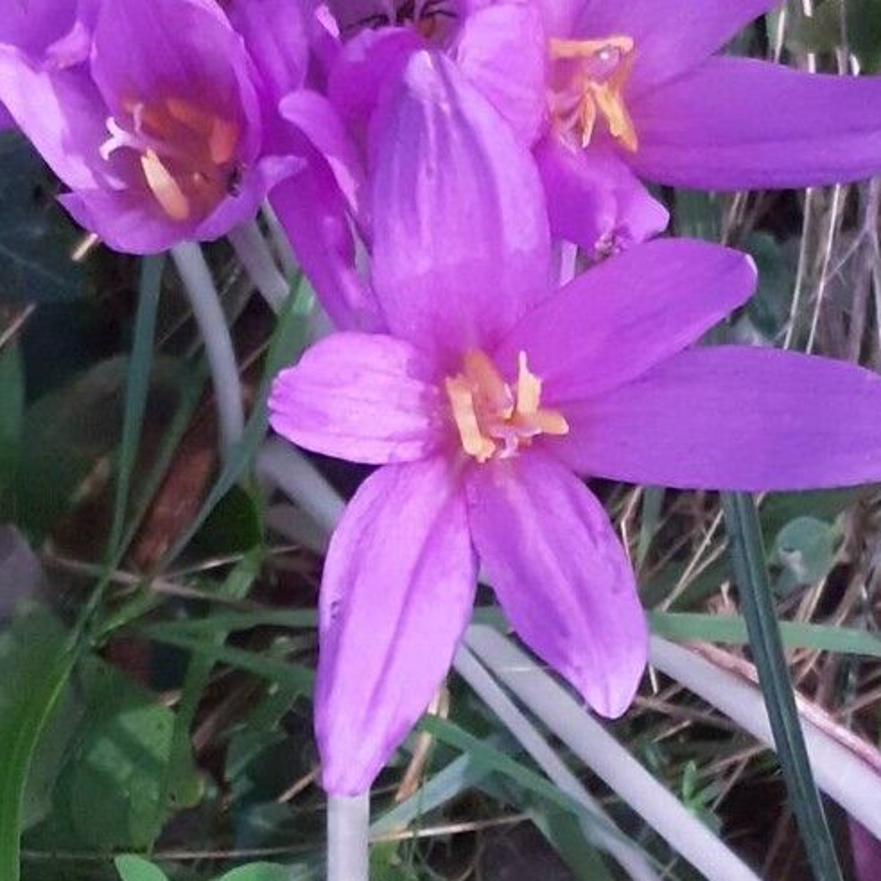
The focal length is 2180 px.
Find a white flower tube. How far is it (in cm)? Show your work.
Position in the image: (214, 341)
Edge pixels: (189, 243), (230, 453)
Apparent size = sqrt((230 - 189)^2 + (453 - 243)^2) = 214 px
True size ≈ 3.3 cm
Depth = focal length * true size / apparent size = 2180 * 3.3 / 214 = 33.6 cm
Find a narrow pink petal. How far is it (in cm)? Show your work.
Position in the image: (390, 616)
Edge pixels: (343, 795), (426, 462)
Apparent size = sqrt((426 - 343)^2 + (795 - 462)^2) = 343 px
True size ≈ 4.3 cm
Depth = focal length * true size / apparent size = 2180 * 4.3 / 343 = 27.3 cm
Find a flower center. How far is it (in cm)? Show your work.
Position in the image: (178, 153)
Edge pixels: (124, 113), (234, 194)
Apparent size = sqrt((234 - 124)^2 + (194 - 113)^2) = 137 px
True size ≈ 1.8 cm
Depth = focal length * true size / apparent size = 2180 * 1.8 / 137 = 28.6 cm
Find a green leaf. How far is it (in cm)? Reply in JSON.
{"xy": [6, 831], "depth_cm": 30.5}
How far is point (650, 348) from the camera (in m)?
0.273
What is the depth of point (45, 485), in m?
0.363
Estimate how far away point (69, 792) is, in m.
0.353
